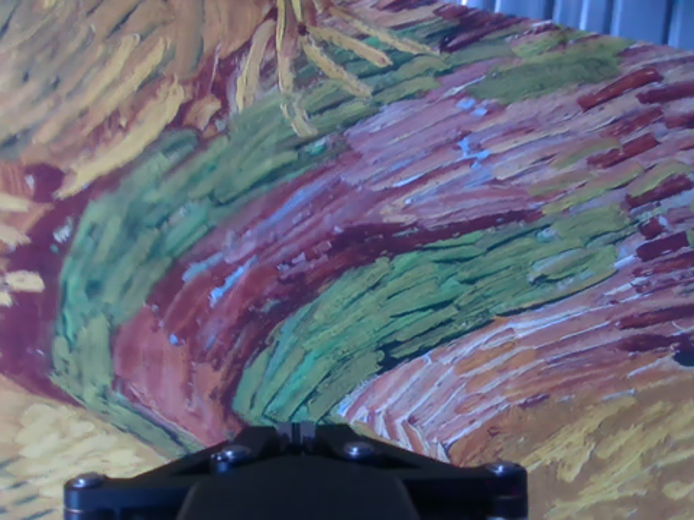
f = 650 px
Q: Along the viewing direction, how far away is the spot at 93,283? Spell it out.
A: Forty centimetres.
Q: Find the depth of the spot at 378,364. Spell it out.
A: Forty-two centimetres.
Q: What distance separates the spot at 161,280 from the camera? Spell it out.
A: Forty-one centimetres.
